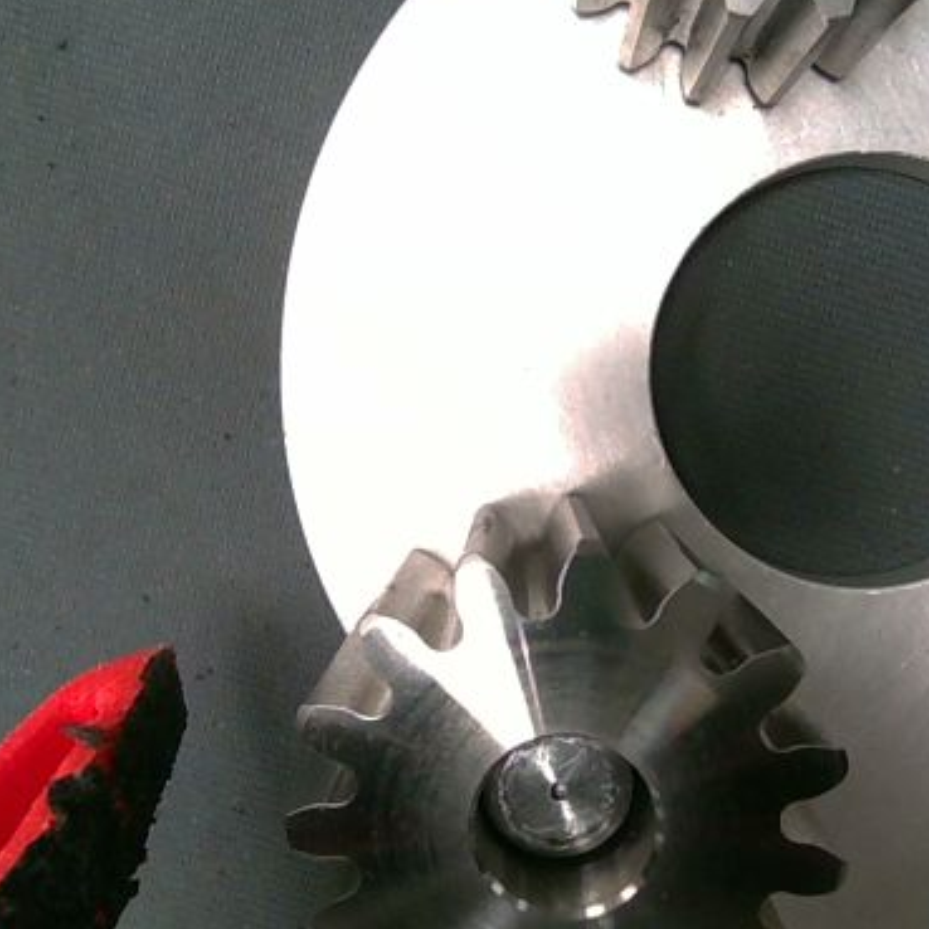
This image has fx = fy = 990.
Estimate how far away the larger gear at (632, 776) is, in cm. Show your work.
Real size ≈ 4.4 cm
Opposite edges: (341, 776), (842, 776)
Apparent size = 842 − 341 = 501 px
Depth = focal length × real size / apparent size = 990 × 4.4 / 501 = 8.7 cm
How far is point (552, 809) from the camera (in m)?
0.089
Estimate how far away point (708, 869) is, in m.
0.085
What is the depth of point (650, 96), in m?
0.114
